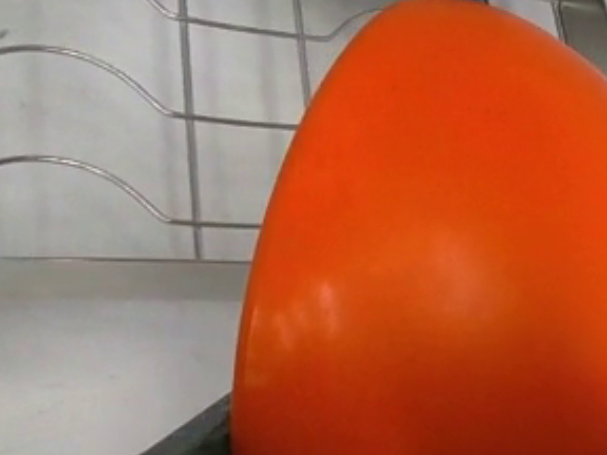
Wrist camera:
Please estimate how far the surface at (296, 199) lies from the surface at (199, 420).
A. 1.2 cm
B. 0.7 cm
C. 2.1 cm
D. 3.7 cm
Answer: D.
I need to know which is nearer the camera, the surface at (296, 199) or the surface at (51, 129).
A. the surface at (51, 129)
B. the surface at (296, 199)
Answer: B.
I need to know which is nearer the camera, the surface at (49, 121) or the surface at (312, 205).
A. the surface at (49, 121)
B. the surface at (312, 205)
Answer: B.
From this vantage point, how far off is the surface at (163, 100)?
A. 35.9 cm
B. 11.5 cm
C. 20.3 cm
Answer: A.
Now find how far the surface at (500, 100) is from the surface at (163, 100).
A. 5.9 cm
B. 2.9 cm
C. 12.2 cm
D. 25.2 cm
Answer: D.
